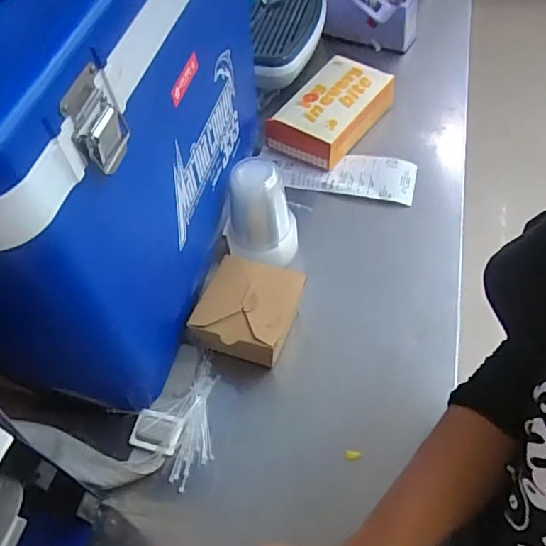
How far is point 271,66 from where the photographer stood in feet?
2.693

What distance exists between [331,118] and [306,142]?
0.157 feet

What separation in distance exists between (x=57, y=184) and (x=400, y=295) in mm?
469

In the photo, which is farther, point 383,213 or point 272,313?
point 383,213

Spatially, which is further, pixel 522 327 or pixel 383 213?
pixel 383 213

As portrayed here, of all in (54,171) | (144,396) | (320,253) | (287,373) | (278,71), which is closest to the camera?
(54,171)

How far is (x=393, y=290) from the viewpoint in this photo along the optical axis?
688 millimetres

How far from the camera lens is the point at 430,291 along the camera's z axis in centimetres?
67.8

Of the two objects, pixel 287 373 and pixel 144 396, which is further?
pixel 287 373

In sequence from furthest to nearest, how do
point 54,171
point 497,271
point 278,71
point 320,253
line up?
point 278,71, point 320,253, point 497,271, point 54,171

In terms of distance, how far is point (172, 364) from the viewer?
1.968 ft

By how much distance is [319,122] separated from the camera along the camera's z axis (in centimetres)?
75.8

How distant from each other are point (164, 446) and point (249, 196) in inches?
11.73

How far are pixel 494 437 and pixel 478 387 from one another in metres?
0.058

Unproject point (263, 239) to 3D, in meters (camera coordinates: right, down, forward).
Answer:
(-0.012, -0.043, 0.677)

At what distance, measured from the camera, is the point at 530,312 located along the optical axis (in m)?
0.435

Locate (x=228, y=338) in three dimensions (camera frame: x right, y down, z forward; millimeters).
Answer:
(-47, 70, 567)

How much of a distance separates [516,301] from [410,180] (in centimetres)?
36.2

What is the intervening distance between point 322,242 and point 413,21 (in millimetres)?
468

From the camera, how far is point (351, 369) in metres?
0.638

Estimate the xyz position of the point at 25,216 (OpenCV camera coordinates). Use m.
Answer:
(-0.145, -0.033, 0.311)

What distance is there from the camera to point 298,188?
0.774 meters

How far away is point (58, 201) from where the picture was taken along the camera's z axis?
334 mm
